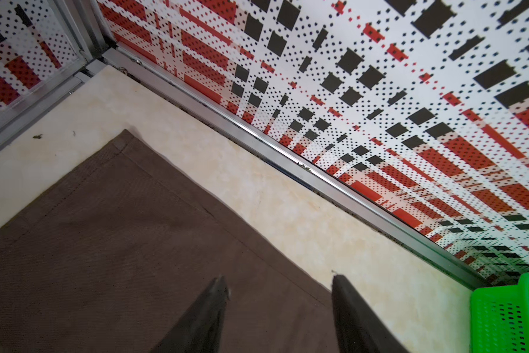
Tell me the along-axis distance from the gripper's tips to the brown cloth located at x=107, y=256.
0.094 m
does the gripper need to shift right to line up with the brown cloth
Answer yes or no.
no
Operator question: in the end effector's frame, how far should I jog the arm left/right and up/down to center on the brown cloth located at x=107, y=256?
0.188 m left; 0.086 m down
